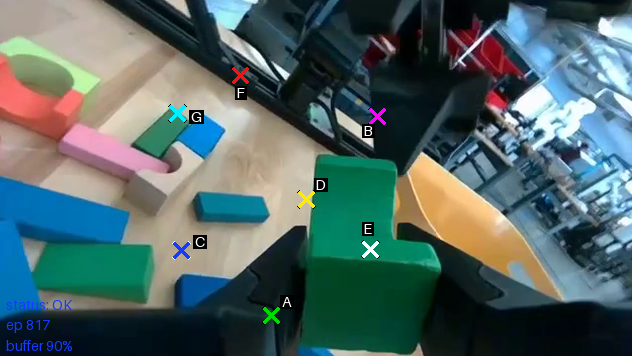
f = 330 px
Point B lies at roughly 15.3 centimeters from the camera.
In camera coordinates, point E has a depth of 7.6 centimeters.
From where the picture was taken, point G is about 33.6 centimeters away.
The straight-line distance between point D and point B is 27.4 centimeters.
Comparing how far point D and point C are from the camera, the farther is point D.
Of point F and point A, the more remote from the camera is point F.
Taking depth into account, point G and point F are 16.3 centimeters apart.
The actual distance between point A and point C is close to 22.6 centimeters.
